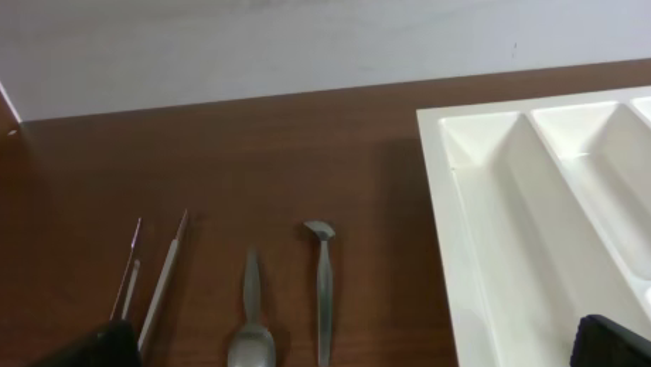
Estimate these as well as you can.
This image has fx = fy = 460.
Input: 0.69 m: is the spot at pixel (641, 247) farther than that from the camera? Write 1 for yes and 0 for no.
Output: 0
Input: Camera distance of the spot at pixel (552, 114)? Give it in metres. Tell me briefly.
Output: Along the camera's viewing axis, the spot at pixel (552, 114) is 0.387 m out.
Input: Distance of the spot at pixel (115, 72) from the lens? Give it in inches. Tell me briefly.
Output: The estimated depth of the spot at pixel (115, 72) from the camera is 25.3 in.
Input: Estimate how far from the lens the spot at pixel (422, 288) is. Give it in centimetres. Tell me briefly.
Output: Along the camera's viewing axis, the spot at pixel (422, 288) is 30.9 cm out.
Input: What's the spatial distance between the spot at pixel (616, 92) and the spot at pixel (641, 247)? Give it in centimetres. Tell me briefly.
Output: Between the spot at pixel (616, 92) and the spot at pixel (641, 247), the distance is 15.6 cm.
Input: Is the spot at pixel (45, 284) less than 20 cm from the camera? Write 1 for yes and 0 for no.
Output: 0
